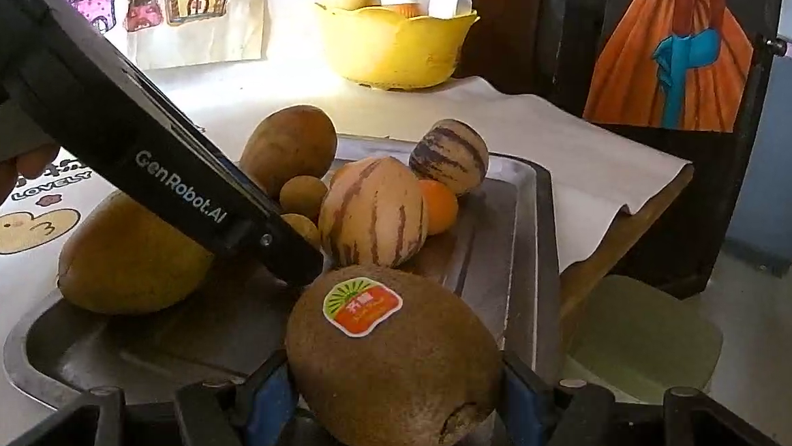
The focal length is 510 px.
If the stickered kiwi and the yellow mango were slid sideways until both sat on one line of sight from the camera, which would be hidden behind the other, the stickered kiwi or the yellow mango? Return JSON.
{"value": "the yellow mango"}
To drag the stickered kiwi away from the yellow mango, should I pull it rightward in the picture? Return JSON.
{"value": "yes"}
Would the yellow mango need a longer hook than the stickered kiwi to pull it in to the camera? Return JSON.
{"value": "yes"}
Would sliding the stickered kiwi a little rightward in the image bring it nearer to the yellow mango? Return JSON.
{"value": "no"}
